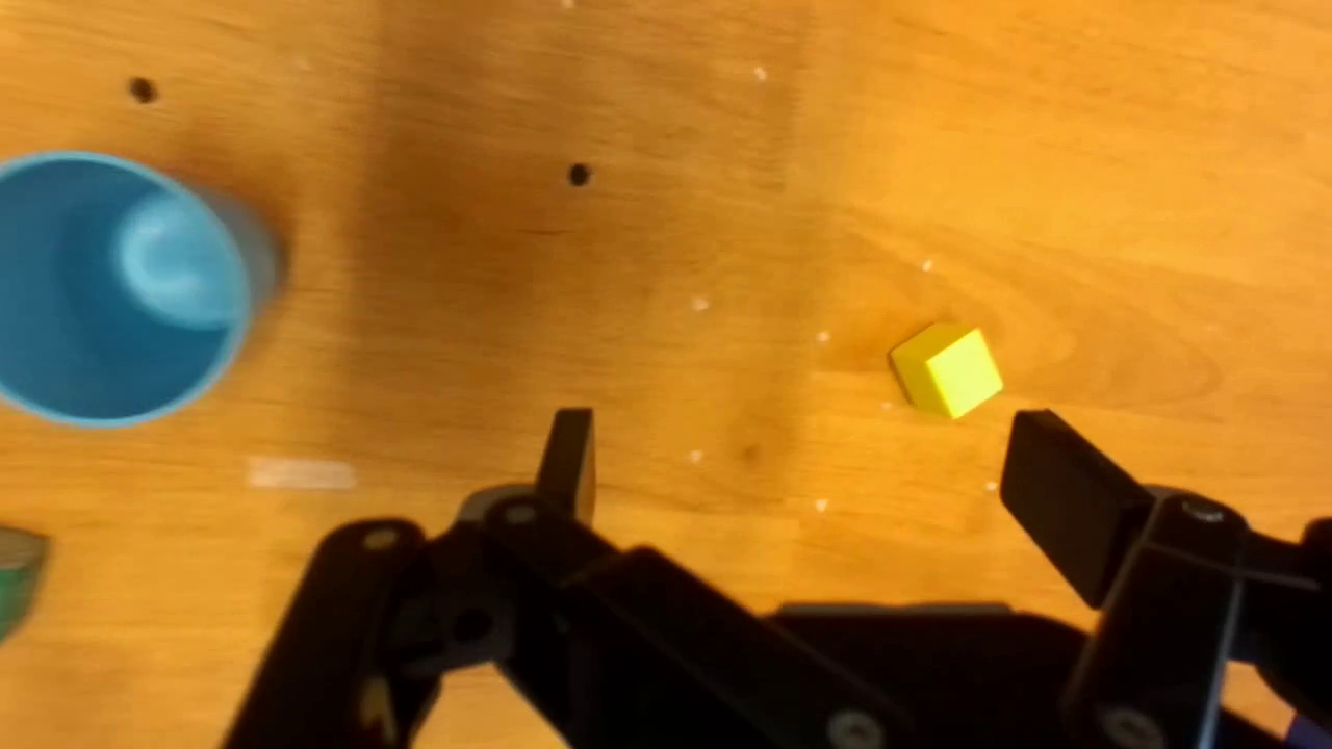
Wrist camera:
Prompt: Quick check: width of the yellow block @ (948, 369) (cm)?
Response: 4.2 cm

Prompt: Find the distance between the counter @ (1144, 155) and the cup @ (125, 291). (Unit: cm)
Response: 42.9 cm

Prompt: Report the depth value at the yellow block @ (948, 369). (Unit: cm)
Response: 33.6 cm

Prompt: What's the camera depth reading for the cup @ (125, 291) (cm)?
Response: 27.0 cm

